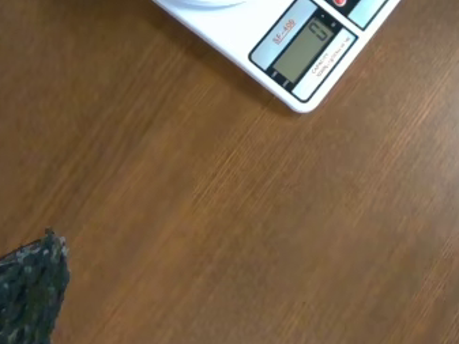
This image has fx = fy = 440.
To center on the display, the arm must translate right.
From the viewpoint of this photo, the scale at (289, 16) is 33.2cm away.
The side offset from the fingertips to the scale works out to 0.7cm right.
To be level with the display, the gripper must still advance 25.2cm.
